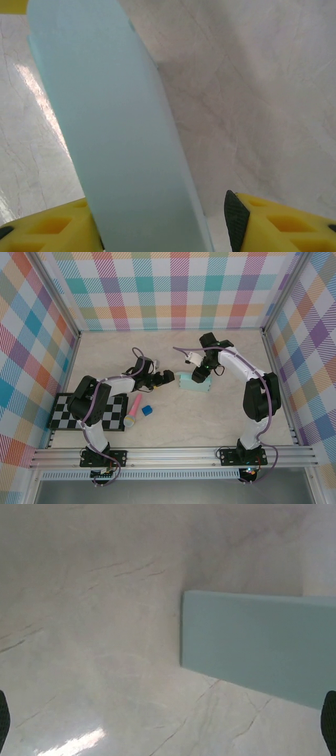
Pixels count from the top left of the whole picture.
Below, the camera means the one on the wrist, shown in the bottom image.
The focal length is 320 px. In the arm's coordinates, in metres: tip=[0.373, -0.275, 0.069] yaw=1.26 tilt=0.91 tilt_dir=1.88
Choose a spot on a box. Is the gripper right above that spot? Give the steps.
Box: pixel (290, 644)
Where the gripper would land: (75, 680)
Error right in the image ≈ 0.063 m
Error up in the image ≈ 0.013 m
Image right, in the arm's axes = (cos(yaw), sin(yaw)) = (cos(1.26), sin(1.26)) = (0.306, 0.952)
Image up, in the arm's axes = (-sin(yaw), cos(yaw)) = (-0.952, 0.306)
Move = error right * image right + error up * image up = 0.063 * (0.306, 0.952) + 0.013 * (-0.952, 0.306) = (0.007, 0.064) m
Goal = tip + move = (0.373, -0.275) + (0.007, 0.064) = (0.380, -0.211) m
Distance to move = sqrt(0.007^2 + 0.064^2) = 0.064 m
Lined up (within 0.02 m)? 0.064 >= 0.02, so no
